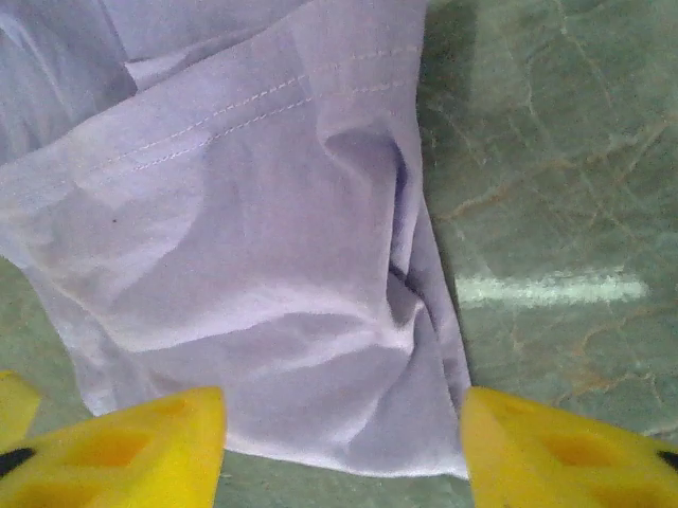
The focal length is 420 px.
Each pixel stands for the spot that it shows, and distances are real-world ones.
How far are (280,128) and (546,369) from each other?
0.12 m

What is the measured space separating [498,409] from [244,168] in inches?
4.13

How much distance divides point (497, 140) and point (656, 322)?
0.231 ft

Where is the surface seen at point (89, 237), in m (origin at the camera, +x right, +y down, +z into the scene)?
(-0.109, -0.006, 0.177)

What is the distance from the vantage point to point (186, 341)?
0.19 meters

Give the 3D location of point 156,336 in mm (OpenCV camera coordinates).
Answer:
(-86, 39, 188)

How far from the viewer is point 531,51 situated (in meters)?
0.10

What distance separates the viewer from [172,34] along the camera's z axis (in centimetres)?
14.4

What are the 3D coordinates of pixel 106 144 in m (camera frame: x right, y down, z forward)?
(-0.087, -0.039, 0.150)

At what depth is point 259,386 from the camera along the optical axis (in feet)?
0.60

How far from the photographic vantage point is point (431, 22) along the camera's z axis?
11.2cm

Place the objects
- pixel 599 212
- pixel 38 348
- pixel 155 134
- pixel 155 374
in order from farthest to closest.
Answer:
pixel 38 348 > pixel 155 374 > pixel 155 134 > pixel 599 212

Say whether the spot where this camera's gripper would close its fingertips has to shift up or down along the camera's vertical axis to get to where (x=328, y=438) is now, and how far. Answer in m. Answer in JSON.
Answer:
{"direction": "down", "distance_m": 0.044}

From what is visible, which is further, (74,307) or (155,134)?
(74,307)

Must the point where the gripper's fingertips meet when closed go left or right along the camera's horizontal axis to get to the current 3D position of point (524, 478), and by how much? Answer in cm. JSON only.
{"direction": "right", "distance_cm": 2.8}

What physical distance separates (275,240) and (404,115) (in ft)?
0.20

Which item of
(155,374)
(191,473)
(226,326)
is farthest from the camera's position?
(155,374)

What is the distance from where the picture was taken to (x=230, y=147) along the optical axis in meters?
0.14

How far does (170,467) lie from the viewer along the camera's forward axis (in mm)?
66

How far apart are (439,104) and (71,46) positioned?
6.02 inches

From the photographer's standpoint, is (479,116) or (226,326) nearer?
(479,116)

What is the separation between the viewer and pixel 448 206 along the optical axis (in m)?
0.13

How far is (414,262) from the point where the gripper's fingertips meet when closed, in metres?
0.06

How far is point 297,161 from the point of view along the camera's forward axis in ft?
0.43

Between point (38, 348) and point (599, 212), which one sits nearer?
point (599, 212)

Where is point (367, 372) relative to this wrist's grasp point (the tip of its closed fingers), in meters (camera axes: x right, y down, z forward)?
(0.009, 0.011, 0.065)
